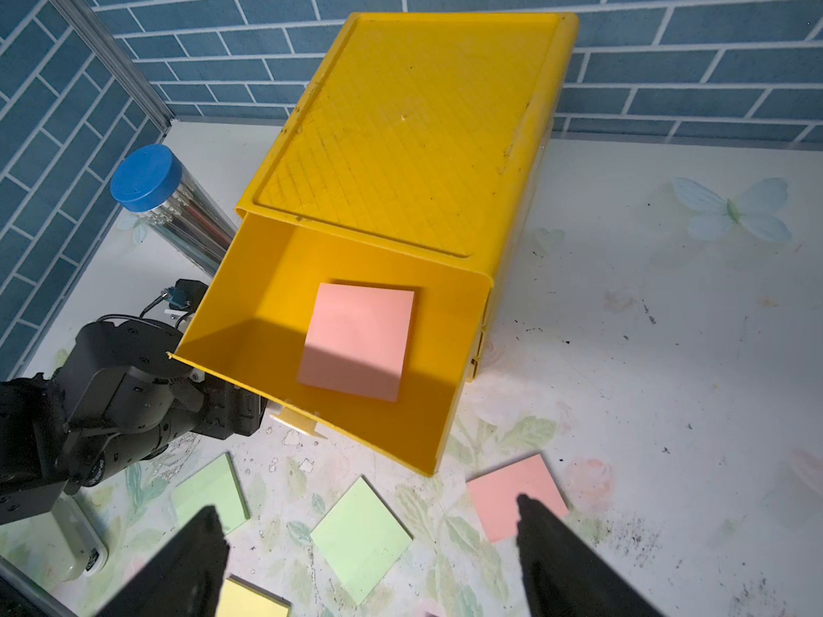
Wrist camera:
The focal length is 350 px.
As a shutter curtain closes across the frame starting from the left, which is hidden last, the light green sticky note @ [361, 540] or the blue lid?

the light green sticky note

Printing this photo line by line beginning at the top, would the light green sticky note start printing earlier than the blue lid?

no

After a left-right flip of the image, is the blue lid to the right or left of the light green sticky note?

right

